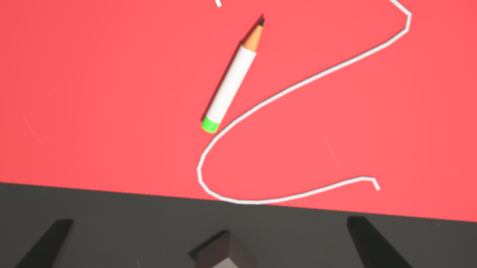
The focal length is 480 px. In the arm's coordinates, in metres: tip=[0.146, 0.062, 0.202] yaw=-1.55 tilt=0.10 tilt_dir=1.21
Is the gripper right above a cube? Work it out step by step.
Cube: pixel (226, 267)
Where the gripper would land: (238, 31)
Error right in the image ~ -0.008 m
Error up in the image ~ -0.212 m
Image right, in the arm's axes = (cos(yaw), sin(yaw)) = (cos(-1.55), sin(-1.55)) = (0.021, -1.000)
Image up, in the arm's axes = (-sin(yaw), cos(yaw)) = (1.000, 0.021)
Move = error right * image right + error up * image up = -0.008 * (0.021, -1.000) + (-0.212) * (1.000, 0.021) = (-0.212, 0.004) m
New position = tip + move = (0.146, 0.062) + (-0.212, 0.004) = (-0.066, 0.066) m
Distance to move = sqrt((-0.212)**2 + 0.004**2) = 0.212 m
Lined up (within 0.02 m)? 0.212 >= 0.02, so no
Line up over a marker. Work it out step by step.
Marker: pixel (232, 80)
Where the gripper would land: (238, 31)
Error right in the image ~ -0.004 m
Error up in the image ~ -0.040 m
Image right, in the arm's axes = (cos(yaw), sin(yaw)) = (cos(-1.55), sin(-1.55)) = (0.021, -1.000)
Image up, in the arm's axes = (-sin(yaw), cos(yaw)) = (1.000, 0.021)
Move = error right * image right + error up * image up = -0.004 * (0.021, -1.000) + (-0.040) * (1.000, 0.021) = (-0.040, 0.003) m
New position = tip + move = (0.146, 0.062) + (-0.040, 0.003) = (0.106, 0.065) m
Distance to move = sqrt((-0.040)**2 + 0.003**2) = 0.040 m
Lined up to begin with (within 0.02 m)? 0.040 >= 0.02, so no
